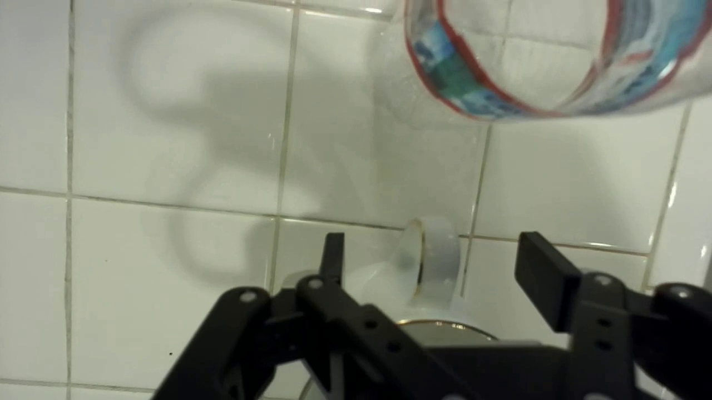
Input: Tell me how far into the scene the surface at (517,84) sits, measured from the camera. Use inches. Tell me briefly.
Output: The surface at (517,84) appears at a camera distance of 8.8 inches.
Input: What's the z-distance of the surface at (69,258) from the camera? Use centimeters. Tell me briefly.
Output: The surface at (69,258) lies at roughly 22.8 centimeters from the camera.
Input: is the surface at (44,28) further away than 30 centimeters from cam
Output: No
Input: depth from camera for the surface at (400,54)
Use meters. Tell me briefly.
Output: The surface at (400,54) has a depth from the camera of 0.218 meters.
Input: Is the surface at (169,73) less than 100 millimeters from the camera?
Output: No
